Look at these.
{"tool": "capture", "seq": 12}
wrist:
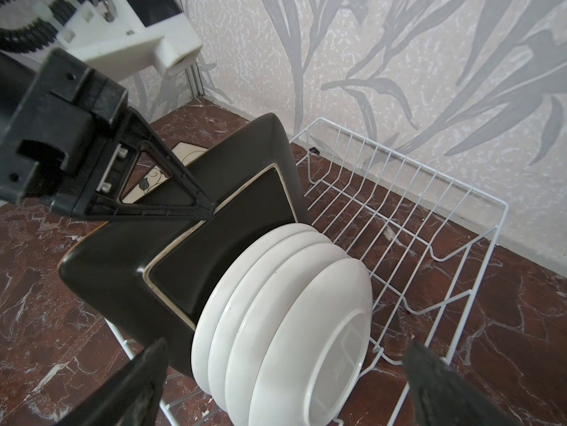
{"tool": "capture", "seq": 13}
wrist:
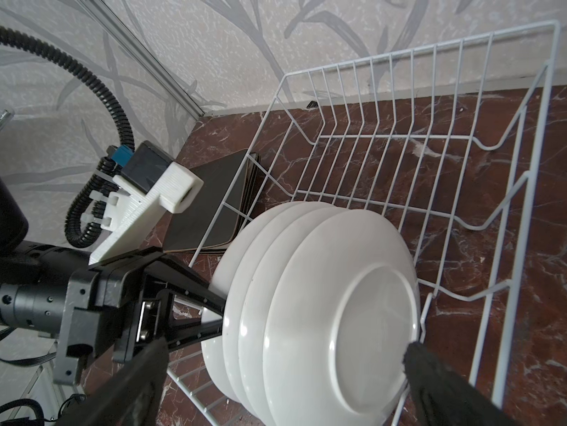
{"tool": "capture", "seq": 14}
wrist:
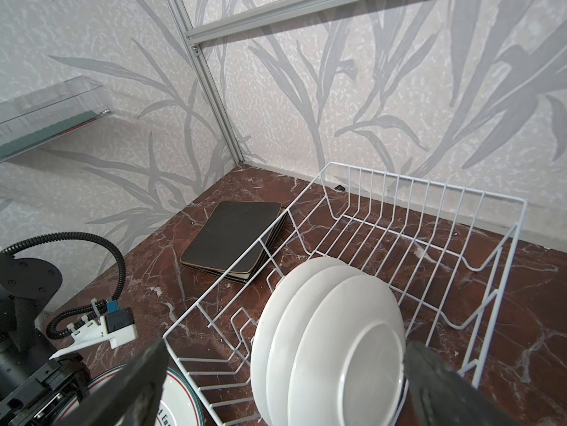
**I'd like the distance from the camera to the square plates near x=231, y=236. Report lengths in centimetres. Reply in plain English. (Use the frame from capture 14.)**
Estimated at 56.8 cm.

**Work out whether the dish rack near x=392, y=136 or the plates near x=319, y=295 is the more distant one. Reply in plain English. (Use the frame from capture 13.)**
The more distant is the dish rack.

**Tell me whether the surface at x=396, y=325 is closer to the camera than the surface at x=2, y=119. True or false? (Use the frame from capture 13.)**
true

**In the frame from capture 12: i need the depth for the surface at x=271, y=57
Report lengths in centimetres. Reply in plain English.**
Close to 56.3 cm.

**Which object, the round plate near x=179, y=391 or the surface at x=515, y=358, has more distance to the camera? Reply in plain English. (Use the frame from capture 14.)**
Probably the round plate near x=179, y=391.

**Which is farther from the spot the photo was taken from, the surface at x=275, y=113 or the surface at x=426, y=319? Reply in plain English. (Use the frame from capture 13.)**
the surface at x=275, y=113

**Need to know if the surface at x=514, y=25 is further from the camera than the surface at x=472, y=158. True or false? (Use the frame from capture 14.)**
false

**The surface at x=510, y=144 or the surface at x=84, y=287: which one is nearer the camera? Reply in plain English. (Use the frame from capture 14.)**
Looks like the surface at x=510, y=144.

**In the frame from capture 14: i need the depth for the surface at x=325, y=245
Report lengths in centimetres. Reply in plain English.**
53.0 cm, roughly.

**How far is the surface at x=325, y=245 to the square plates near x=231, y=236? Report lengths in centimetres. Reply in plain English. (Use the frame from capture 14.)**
approx 21.9 cm

